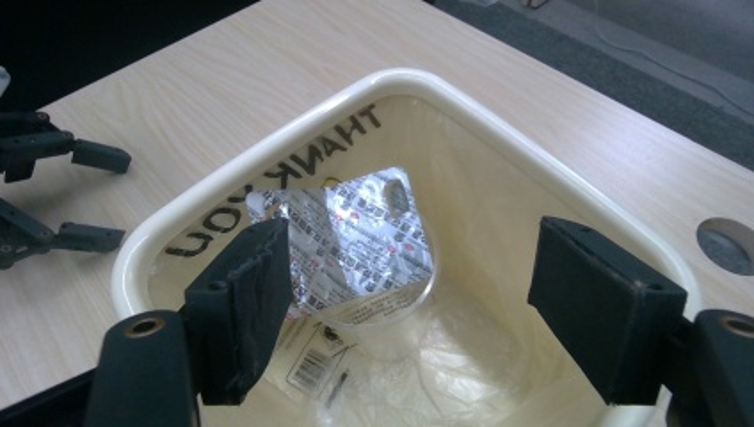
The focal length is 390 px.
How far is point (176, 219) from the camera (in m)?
0.150
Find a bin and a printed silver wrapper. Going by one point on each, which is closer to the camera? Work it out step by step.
Bin: at (486, 372), depth ≈ 24.8 cm
Printed silver wrapper: at (360, 248), depth ≈ 18.9 cm
Depths: 18.9 < 24.8
Closer: printed silver wrapper
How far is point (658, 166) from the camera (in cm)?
33.4
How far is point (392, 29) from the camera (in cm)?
44.7
